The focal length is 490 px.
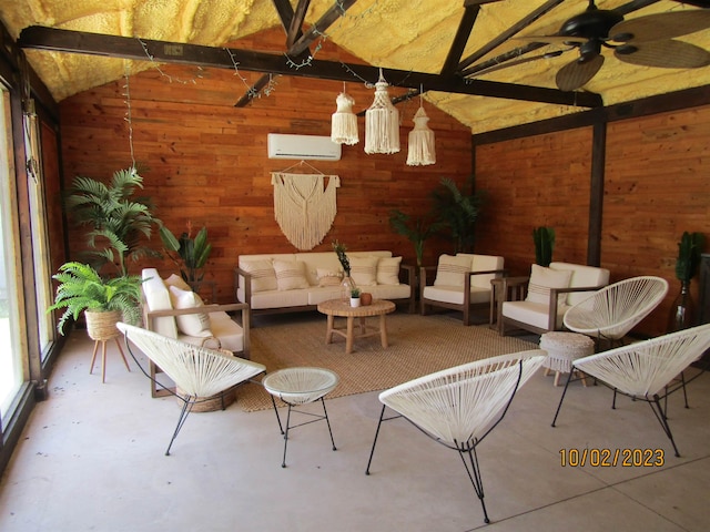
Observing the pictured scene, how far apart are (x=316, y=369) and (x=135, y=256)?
3.29 meters

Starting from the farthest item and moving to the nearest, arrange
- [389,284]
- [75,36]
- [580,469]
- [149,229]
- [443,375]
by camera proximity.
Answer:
[389,284] → [149,229] → [75,36] → [580,469] → [443,375]

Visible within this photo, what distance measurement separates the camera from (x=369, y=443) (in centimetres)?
283

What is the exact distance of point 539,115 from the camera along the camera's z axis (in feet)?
20.5

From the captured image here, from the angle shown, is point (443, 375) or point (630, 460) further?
point (630, 460)

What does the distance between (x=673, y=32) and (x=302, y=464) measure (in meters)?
2.77

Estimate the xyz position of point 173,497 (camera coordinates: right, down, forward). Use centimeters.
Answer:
(-86, 109, 231)

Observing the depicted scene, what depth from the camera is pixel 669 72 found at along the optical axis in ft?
15.0

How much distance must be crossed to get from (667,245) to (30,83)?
588 centimetres

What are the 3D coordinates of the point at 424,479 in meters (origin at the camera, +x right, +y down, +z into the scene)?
(0.35, 1.08, 2.46)

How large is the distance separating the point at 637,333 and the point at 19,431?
547cm

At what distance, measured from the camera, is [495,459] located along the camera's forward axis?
8.68 feet

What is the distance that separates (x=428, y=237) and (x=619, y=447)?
4658 mm

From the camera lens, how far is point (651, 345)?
2.46m

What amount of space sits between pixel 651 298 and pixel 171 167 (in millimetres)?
5277

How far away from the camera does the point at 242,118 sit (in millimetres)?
6199

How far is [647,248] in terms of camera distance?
5008 millimetres

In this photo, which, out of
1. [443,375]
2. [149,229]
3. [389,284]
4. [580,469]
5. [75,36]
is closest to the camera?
[443,375]

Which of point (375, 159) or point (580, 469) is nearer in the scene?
point (580, 469)

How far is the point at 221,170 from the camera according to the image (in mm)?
6180

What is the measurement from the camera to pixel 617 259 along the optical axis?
17.5 ft

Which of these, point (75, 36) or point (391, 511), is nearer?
point (391, 511)

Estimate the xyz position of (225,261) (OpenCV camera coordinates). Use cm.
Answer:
(-167, -6, 629)
